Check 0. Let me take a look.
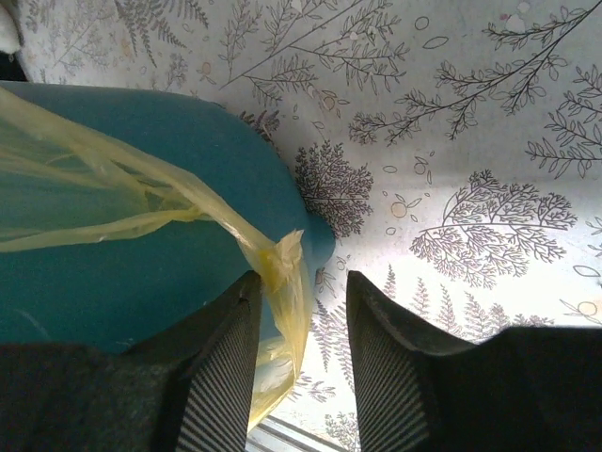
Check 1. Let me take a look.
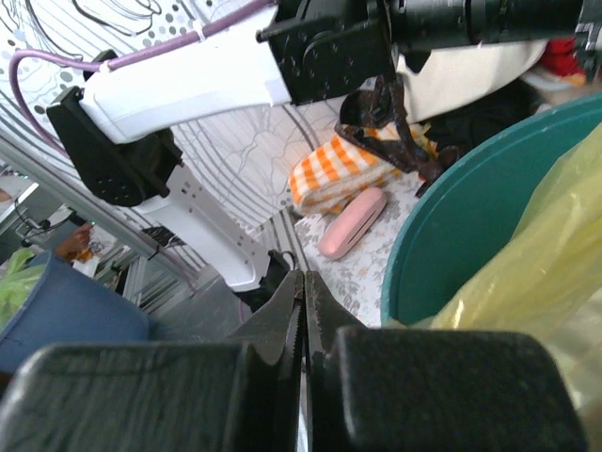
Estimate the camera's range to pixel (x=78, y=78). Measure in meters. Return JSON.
{"result_m": 0.639}

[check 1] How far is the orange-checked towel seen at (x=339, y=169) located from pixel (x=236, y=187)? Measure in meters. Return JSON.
{"result_m": 0.263}

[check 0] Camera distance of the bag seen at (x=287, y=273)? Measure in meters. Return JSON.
{"result_m": 0.150}

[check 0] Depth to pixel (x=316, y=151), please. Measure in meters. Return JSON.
{"result_m": 0.223}

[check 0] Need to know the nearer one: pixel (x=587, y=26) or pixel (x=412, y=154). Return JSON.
{"result": "pixel (x=587, y=26)"}

